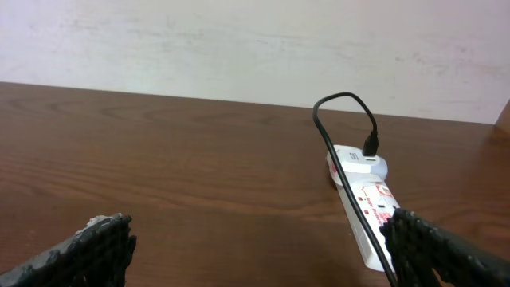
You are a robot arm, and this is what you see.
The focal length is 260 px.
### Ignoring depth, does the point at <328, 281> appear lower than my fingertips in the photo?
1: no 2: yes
2

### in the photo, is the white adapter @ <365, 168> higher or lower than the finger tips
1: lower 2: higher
2

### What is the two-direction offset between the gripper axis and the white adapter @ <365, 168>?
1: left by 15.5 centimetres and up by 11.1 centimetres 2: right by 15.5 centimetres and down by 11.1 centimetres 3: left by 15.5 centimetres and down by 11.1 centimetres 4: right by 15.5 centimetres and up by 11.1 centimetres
2

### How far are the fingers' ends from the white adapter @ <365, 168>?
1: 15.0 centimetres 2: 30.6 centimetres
2

